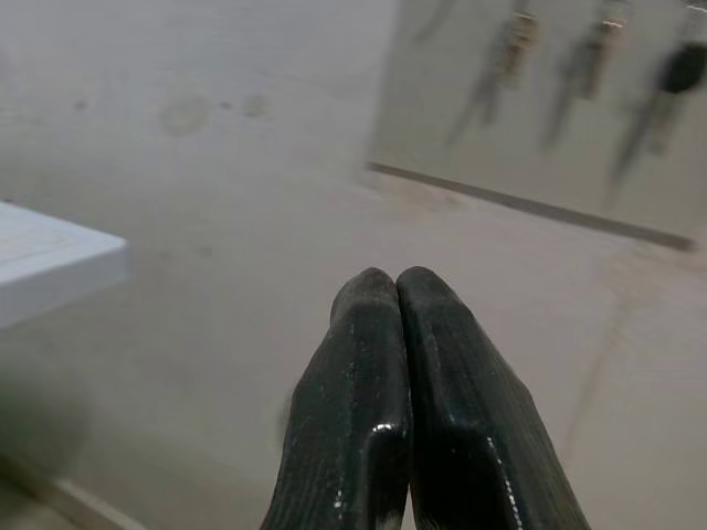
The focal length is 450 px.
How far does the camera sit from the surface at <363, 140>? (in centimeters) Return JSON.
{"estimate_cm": 45.8}

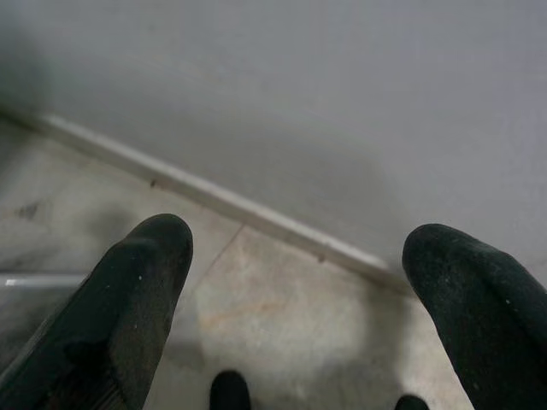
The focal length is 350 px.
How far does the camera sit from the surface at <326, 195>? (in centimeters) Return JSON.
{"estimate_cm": 49.6}

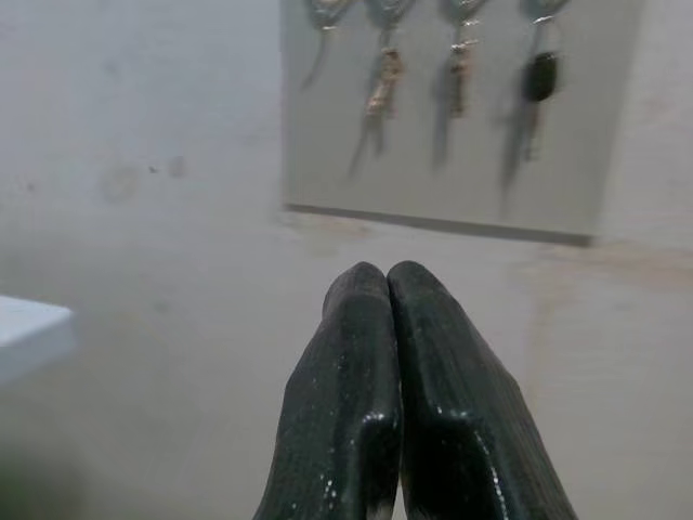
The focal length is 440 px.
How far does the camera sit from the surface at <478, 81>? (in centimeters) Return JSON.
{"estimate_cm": 36.0}

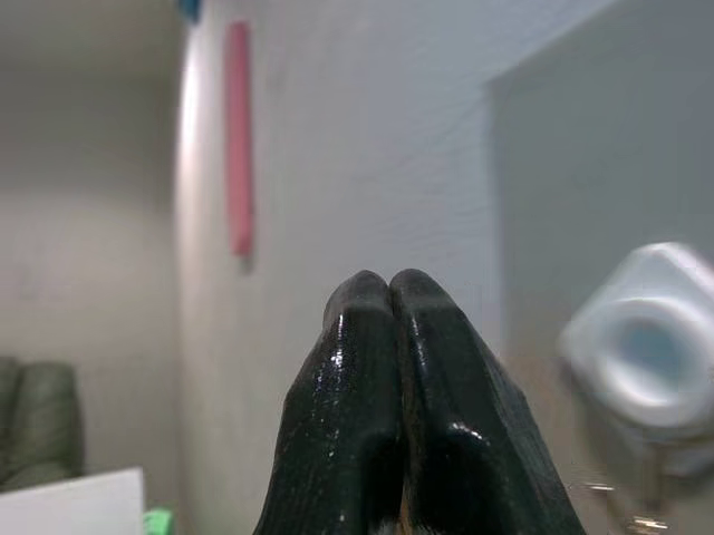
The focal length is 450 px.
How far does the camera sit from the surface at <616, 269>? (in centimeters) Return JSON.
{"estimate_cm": 10.6}

